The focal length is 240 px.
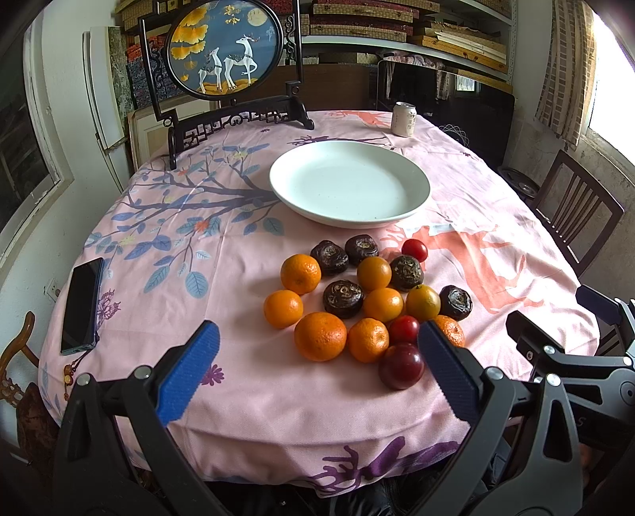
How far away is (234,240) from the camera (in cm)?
30.7

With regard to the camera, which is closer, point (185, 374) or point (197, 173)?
point (185, 374)

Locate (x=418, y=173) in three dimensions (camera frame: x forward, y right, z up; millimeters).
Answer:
(376, 172, 133)

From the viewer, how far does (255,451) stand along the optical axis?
0.131m

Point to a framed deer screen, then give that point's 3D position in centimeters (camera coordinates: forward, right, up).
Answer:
[222,52], at (40.6, -22.8, 48.1)

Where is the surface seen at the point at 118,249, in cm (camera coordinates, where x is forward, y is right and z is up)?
(29.9, -32.2, 0.5)

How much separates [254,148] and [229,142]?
0.338 feet

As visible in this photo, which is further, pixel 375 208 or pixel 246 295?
pixel 375 208

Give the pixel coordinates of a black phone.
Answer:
(82, 306)

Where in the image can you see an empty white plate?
(413, 206)

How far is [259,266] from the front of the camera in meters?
0.278

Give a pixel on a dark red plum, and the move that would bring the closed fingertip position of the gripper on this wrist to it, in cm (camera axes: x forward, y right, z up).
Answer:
[401, 365], offset (3.6, 6.5, -5.3)

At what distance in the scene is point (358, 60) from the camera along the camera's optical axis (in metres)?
1.034

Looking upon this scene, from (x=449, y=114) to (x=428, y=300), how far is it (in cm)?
141.1

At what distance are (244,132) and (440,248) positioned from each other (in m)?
0.574

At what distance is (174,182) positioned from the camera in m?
0.434

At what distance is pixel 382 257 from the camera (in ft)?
0.937

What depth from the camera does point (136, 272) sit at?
0.877 ft

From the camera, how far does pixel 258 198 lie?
370 millimetres

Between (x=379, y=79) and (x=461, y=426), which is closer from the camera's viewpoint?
(x=461, y=426)

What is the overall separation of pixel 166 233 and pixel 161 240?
16 mm
